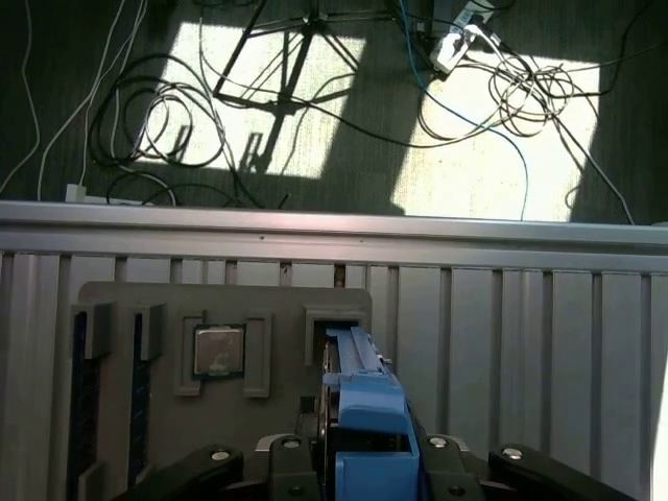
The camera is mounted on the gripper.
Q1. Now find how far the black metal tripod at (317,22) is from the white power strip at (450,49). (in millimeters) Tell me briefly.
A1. Estimated: 388 millimetres.

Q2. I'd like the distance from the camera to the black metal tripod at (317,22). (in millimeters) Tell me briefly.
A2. 1174 millimetres, roughly.

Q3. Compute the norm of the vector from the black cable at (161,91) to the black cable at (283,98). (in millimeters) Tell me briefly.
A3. ~341 millimetres

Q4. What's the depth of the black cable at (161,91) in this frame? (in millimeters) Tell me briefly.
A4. Roughly 1146 millimetres from the viewpoint.

